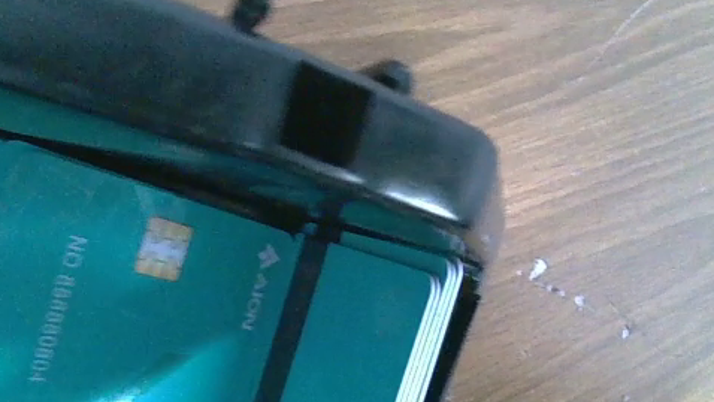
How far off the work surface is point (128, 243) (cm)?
0.0 cm
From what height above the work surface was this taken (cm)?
12.0 cm
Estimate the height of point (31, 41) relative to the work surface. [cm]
7.2 cm
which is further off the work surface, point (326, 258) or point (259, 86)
point (259, 86)
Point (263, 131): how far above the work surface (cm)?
7.3 cm
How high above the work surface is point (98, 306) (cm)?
0.0 cm
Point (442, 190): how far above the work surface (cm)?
7.5 cm
